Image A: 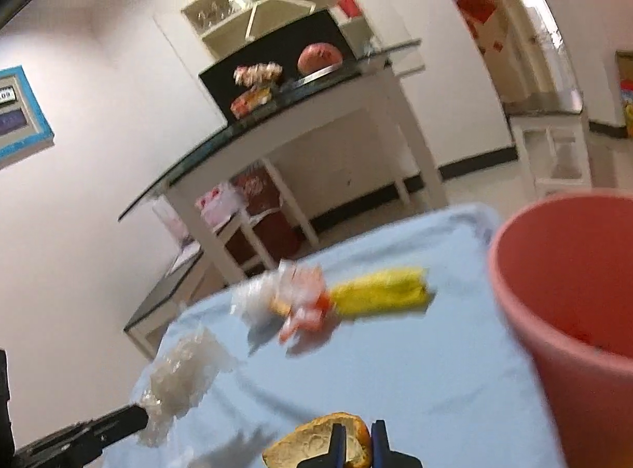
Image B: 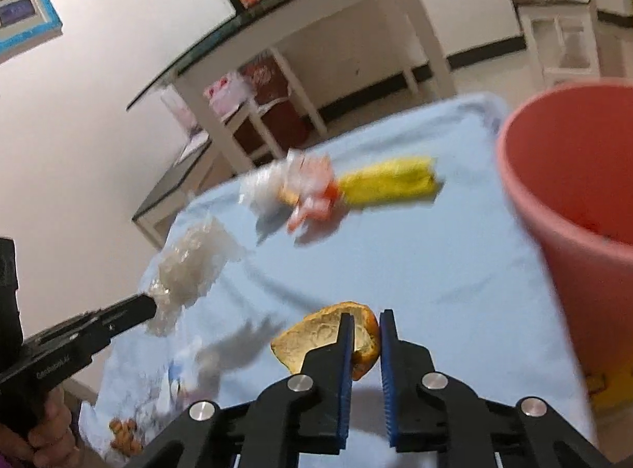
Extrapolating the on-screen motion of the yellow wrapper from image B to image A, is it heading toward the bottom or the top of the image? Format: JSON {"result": "the bottom"}
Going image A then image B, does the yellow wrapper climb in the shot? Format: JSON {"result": "yes"}
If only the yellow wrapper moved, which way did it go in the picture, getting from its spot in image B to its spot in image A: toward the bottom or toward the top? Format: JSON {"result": "toward the bottom"}
